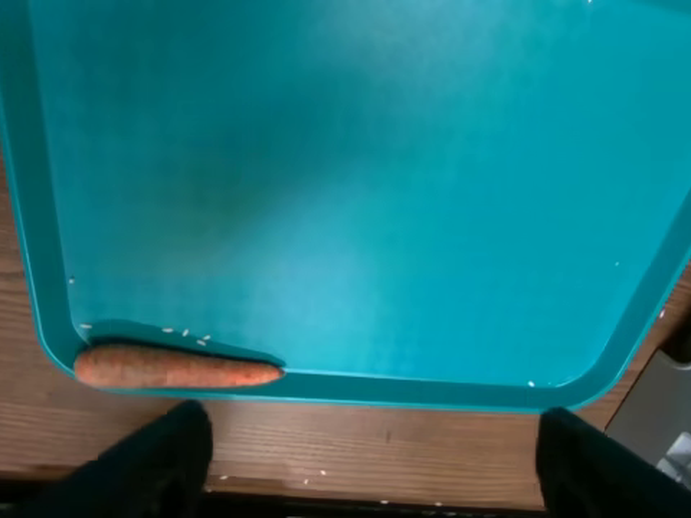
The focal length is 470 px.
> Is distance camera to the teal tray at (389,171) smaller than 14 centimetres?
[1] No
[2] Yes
1
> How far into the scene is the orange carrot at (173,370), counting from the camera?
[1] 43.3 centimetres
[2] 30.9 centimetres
2
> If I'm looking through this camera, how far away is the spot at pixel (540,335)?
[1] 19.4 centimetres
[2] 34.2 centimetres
2
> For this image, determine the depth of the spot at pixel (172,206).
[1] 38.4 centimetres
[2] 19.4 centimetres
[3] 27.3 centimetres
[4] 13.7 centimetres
3
